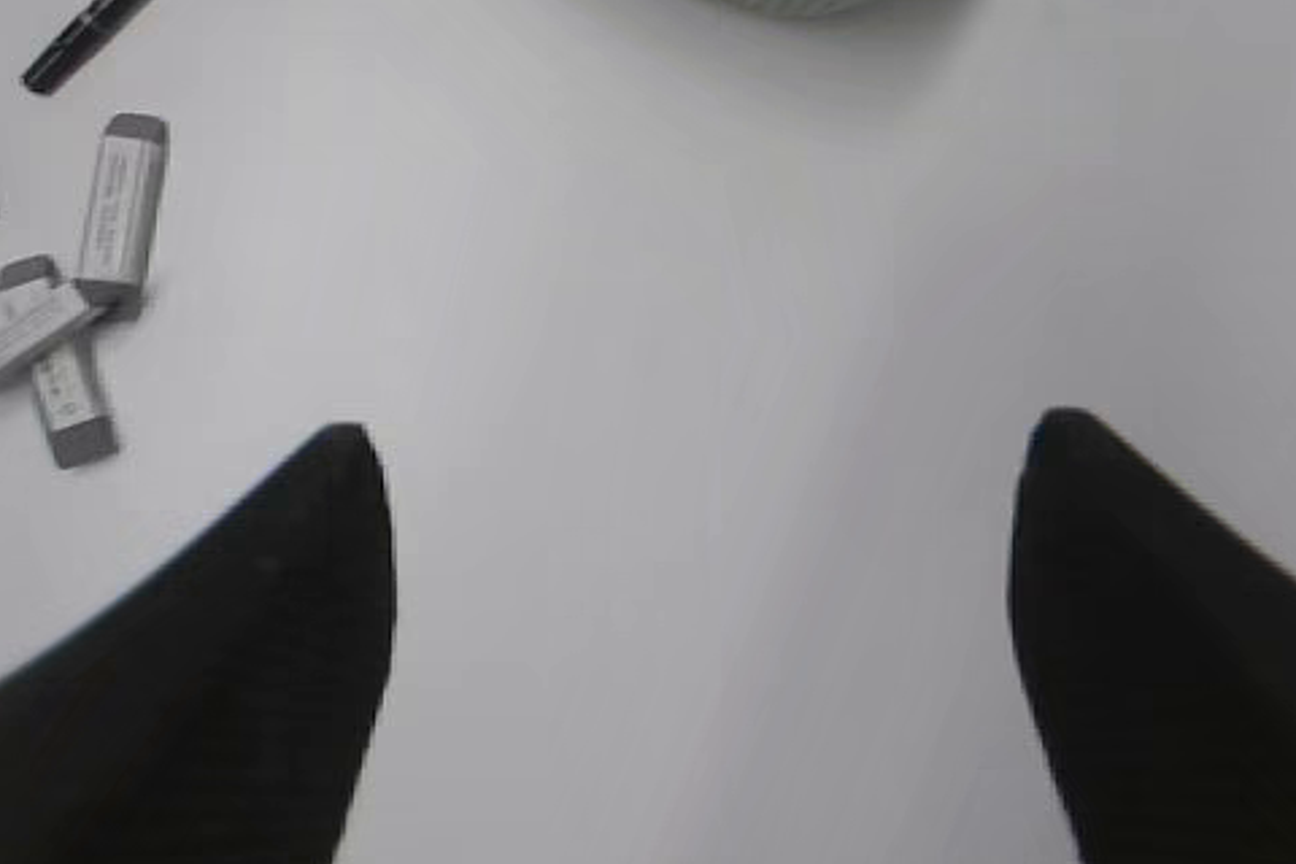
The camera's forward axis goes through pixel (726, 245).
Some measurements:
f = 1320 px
position of the eraser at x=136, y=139 wrt camera, x right, y up, z backward, units inches?

(-7.1, 1.3, -16.0)

